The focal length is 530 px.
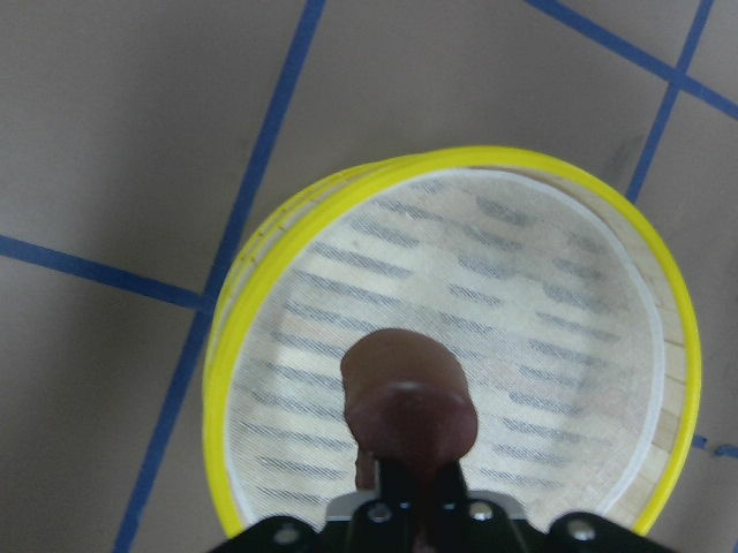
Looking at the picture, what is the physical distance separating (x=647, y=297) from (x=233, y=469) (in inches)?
7.39

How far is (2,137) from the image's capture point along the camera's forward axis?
0.244 m

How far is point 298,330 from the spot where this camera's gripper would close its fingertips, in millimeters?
102

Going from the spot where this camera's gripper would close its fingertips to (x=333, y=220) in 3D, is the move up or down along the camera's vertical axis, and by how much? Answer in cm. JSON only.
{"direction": "up", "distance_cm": 7.9}

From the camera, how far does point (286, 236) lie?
19.5 centimetres

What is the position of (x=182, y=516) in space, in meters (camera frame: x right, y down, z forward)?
(-0.107, 0.135, 0.298)

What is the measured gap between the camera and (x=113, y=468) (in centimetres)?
28.3

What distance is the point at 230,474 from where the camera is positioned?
20.2 centimetres

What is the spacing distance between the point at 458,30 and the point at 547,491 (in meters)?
0.249

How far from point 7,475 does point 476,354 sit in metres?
0.246

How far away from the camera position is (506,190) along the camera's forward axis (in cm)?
24.0

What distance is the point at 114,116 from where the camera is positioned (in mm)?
256

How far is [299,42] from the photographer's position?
10.72 inches

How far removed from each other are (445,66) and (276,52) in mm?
92

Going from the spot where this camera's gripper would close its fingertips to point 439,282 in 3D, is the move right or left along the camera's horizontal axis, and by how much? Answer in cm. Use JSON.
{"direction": "right", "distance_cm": 2.1}

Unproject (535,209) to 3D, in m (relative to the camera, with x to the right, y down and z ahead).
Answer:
(0.070, -0.029, 0.232)

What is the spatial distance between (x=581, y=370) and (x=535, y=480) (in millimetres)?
65

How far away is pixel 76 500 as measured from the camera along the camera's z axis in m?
0.281

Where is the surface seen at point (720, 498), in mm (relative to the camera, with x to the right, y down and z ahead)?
(267, 172, 409)

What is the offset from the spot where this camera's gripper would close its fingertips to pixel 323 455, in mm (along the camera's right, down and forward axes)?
(-36, 28, 96)

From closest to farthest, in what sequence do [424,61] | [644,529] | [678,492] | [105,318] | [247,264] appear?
[247,264], [644,529], [105,318], [424,61], [678,492]

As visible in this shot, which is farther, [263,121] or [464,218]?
[263,121]

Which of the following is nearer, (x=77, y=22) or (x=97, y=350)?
(x=77, y=22)

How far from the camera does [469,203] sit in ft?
0.810

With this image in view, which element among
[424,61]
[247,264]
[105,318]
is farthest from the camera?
[424,61]

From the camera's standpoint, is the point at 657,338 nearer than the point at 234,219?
Yes
